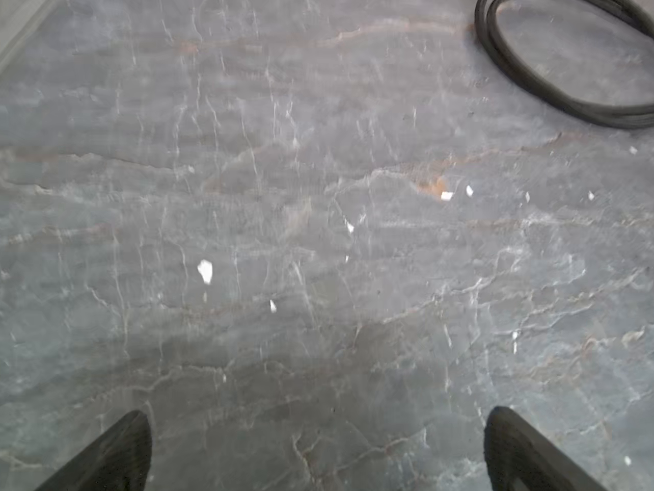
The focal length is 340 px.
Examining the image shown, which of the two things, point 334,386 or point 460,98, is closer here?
point 334,386

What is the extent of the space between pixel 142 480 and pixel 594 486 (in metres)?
0.11

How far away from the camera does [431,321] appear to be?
15.4cm

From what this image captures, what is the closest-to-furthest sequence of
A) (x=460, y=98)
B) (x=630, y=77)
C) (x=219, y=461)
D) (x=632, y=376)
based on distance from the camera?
(x=219, y=461), (x=632, y=376), (x=460, y=98), (x=630, y=77)

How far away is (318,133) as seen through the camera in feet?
0.66

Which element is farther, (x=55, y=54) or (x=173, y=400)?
(x=55, y=54)

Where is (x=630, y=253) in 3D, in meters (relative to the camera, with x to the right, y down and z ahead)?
(0.159, 0.004, 0.185)

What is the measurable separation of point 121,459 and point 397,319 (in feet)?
0.36

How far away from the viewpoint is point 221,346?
0.14m

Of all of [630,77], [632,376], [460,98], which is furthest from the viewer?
[630,77]

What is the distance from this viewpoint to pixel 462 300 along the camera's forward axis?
0.528 feet

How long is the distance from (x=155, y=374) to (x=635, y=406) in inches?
7.72

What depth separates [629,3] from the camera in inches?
11.05

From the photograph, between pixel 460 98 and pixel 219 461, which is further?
pixel 460 98

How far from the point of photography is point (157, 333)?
13.9 centimetres

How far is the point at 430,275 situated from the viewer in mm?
165

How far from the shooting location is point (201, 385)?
13.1 centimetres

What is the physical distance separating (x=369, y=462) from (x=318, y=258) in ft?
0.26

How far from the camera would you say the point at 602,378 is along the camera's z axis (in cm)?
15.1

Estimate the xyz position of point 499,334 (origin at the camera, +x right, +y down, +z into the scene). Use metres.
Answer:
(0.077, 0.037, 0.155)

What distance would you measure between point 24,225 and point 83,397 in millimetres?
85

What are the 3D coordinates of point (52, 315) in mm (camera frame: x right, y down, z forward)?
(-113, 27, 137)

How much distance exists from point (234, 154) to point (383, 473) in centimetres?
15.6
